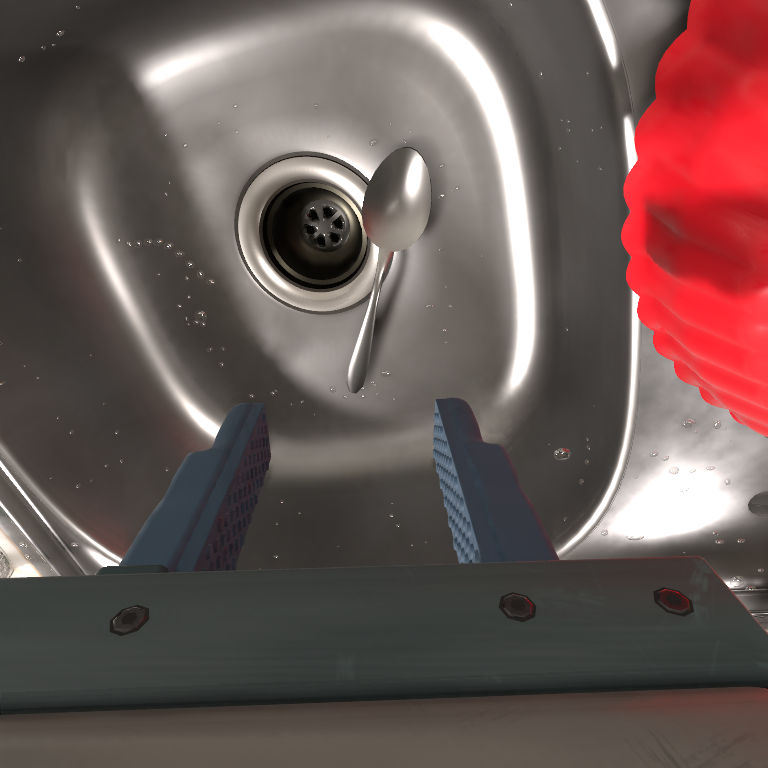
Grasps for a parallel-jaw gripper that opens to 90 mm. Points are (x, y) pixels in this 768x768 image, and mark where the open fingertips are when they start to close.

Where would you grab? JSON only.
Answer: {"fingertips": [[355, 281], [399, 288]]}

